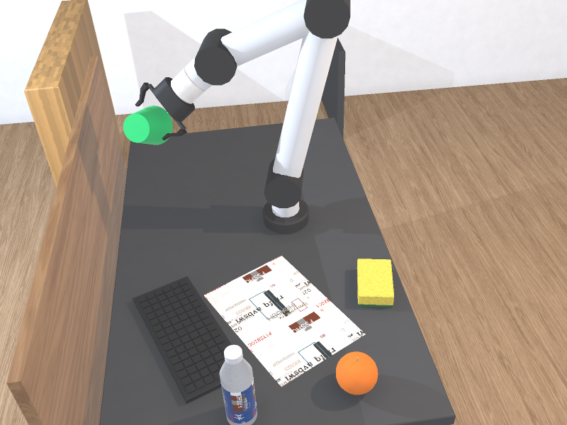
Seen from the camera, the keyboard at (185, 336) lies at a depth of 1.23 metres.
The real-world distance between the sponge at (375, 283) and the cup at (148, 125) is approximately 0.60 metres.
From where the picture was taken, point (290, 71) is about 3.32 metres away.
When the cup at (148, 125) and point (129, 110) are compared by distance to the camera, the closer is the cup at (148, 125).
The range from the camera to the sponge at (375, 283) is 1.30 metres.
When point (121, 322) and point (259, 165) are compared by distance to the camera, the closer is point (121, 322).
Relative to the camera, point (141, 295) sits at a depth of 1.33 metres.
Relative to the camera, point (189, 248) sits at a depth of 1.47 metres.
